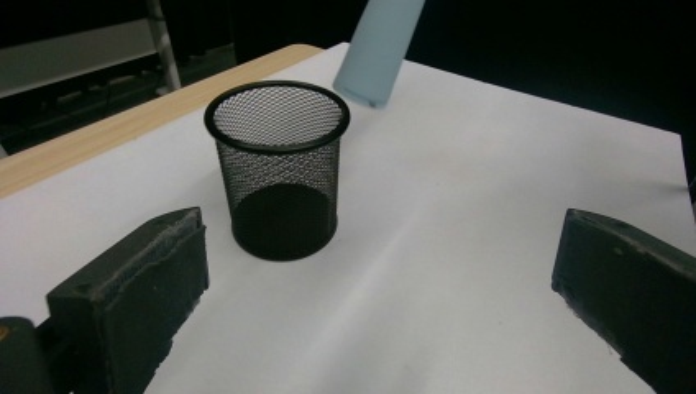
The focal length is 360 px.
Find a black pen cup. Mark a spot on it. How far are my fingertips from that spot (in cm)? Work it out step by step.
Where the fingertips would meet: at (378, 220), depth ~ 11.4 cm
Black pen cup: at (276, 120), depth ~ 26.4 cm
Forward = object depth - fingertip depth = 26.4 - 11.4 = 15.0 cm
Right of the fingertips ~ -6.2 cm
Down from the fingertips ~ -6.4 cm
Straight-line distance = sqrt(forward**2 + right**2 + down**2) = sqrt(15.0**2 + (-6.2)**2 + (-6.4)**2) = 17.4 cm
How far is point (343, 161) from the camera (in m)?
0.359
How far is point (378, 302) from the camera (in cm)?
24.1
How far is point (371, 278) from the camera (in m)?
0.255
